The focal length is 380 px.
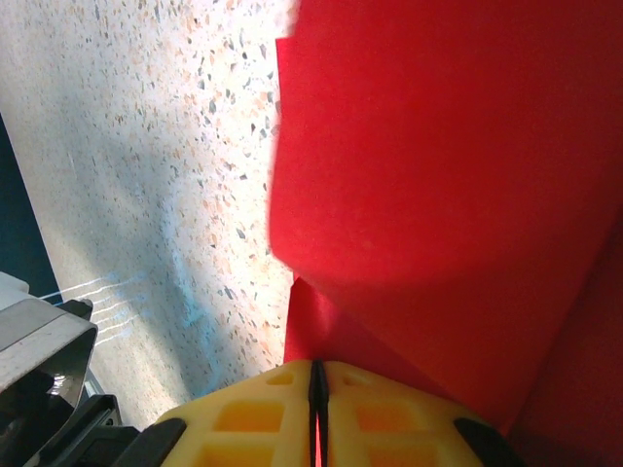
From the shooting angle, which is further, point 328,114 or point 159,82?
point 159,82

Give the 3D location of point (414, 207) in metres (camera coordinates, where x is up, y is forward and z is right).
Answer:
(0.005, 0.062, 0.016)

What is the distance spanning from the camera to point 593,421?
5.1 cm

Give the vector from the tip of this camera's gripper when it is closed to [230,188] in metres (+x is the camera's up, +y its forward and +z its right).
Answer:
(0.048, 0.013, -0.024)

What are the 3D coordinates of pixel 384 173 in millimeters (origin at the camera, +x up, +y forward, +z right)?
(11, 64, 12)

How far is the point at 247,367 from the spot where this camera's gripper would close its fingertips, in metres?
0.046

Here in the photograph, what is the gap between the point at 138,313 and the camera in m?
0.229

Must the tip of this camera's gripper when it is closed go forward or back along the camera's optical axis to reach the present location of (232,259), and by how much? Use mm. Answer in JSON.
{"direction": "forward", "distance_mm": 24}

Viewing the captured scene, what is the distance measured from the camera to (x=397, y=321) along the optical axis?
70 mm

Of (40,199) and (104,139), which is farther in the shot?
(40,199)

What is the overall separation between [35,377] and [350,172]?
0.099m

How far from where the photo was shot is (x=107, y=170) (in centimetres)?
19.2

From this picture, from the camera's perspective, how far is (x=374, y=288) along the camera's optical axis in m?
0.072

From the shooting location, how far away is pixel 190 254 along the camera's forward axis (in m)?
0.141

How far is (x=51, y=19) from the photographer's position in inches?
7.57

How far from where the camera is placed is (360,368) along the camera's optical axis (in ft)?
0.272

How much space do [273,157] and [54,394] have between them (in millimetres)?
101

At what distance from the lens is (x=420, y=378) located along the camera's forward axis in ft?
0.232

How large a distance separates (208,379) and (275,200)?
0.110 meters

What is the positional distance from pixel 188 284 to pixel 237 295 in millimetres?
39

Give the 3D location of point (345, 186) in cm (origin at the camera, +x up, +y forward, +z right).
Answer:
(1.0, 7.1, 0.6)

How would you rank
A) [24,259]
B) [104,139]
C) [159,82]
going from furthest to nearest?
[24,259]
[104,139]
[159,82]

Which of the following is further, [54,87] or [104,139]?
[54,87]

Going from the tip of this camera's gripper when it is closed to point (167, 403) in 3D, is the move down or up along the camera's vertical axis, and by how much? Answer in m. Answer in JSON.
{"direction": "down", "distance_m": 0.070}

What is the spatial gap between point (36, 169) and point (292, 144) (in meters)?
0.412

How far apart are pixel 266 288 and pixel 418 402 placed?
53 millimetres

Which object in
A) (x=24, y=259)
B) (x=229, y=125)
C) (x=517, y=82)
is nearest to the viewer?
(x=517, y=82)
